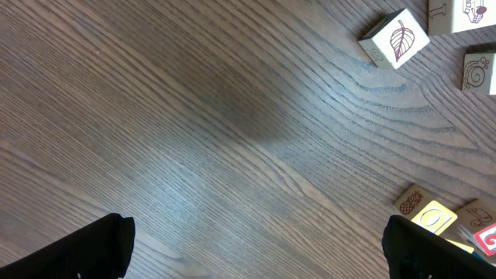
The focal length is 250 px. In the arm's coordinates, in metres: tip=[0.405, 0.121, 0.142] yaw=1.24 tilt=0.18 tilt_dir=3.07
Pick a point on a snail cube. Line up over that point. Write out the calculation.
Snail cube: at (479, 71)
Where the gripper would land: (255, 133)
Gap right in the picture ≈ 0.171 m
Gap up in the picture ≈ 0.060 m
Picture right, in the arm's axes = (cos(yaw), sin(yaw)) = (cos(1.24), sin(1.24)) = (0.325, 0.946)
Picture up, in the arm's axes = (-sin(yaw), cos(yaw)) = (-0.946, 0.325)
Move = gap right × picture right + gap up × picture up = 0.171 × (0.325, 0.946) + 0.060 × (-0.946, 0.325) = (-0.001, 0.181) m
Goal = tip + move = (0.405, 0.121) + (-0.001, 0.181) = (0.404, 0.302) m
Length of the move = √((-0.001)² + 0.181²) = 0.181 m
Already lined up (within 0.02 m)? 0.181 ≥ 0.02, so no
